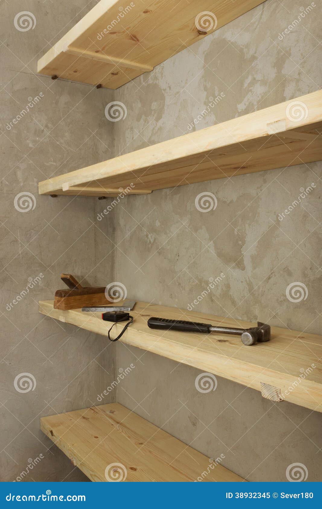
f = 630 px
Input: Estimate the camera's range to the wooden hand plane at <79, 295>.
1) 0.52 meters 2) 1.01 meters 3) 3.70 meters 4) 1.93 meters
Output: 4
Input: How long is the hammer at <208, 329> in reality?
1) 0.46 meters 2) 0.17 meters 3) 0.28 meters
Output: 3
